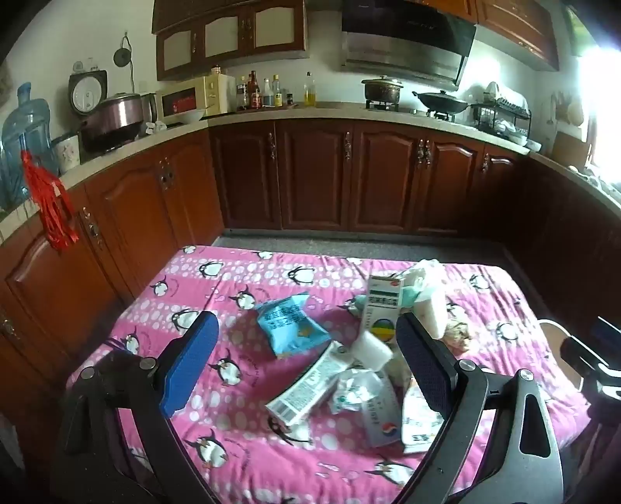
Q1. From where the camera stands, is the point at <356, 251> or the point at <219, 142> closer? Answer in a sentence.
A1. Between the point at <356, 251> and the point at <219, 142>, the one more in the foreground is the point at <219, 142>.

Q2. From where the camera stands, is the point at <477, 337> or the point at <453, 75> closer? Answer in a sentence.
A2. Between the point at <477, 337> and the point at <453, 75>, the one more in the foreground is the point at <477, 337>.

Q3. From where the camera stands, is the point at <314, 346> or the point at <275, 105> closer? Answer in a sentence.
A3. Between the point at <314, 346> and the point at <275, 105>, the one more in the foreground is the point at <314, 346>.

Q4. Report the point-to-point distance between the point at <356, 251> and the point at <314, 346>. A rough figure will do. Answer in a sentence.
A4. In the real scene, the point at <356, 251> and the point at <314, 346> are separated by 115 cm, point to point.

